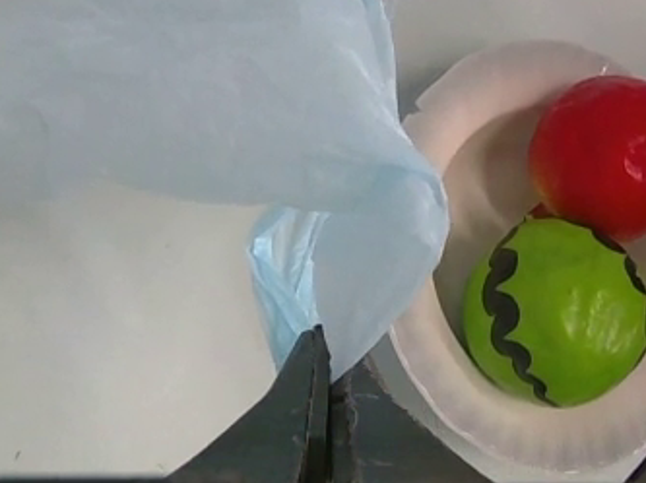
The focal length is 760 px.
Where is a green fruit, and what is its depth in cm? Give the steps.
Pixel: (557, 301)
Endpoints: (497, 382), (619, 247)
Size in pixels = sqrt((619 - 497)^2 + (382 - 247)^2) = 182 px
Real size ≈ 7.8 cm
Distance = focal length * real size / size in pixels = 760 * 7.8 / 182 = 32.6 cm
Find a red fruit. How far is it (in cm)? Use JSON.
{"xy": [613, 146], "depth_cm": 32.8}
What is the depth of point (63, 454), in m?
0.30
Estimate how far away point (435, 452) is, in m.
0.09
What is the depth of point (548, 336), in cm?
30.8
